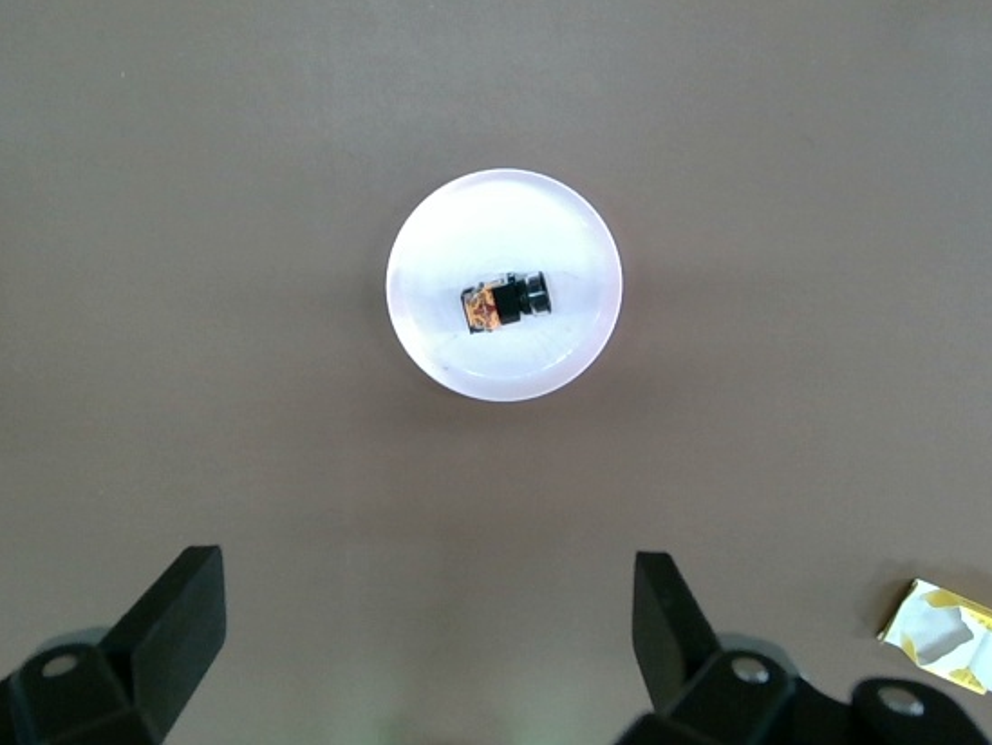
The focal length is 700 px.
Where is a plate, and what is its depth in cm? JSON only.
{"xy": [490, 225], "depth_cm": 55.6}
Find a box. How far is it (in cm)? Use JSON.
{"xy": [960, 641], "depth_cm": 61.6}
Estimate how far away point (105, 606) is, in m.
0.628
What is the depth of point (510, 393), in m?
0.575
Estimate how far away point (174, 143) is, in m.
0.545
